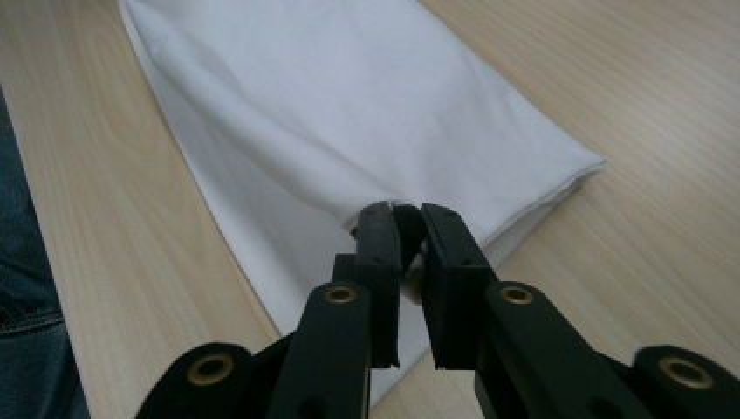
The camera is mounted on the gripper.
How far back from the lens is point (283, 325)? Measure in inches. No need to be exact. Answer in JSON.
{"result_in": 6}

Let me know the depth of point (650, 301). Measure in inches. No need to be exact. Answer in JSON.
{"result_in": 7}

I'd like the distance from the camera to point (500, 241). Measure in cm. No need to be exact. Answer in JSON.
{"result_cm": 18}

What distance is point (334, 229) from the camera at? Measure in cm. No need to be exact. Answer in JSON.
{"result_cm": 18}

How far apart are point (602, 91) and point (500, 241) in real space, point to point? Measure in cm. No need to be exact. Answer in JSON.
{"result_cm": 13}

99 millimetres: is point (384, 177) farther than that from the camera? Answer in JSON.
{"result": true}

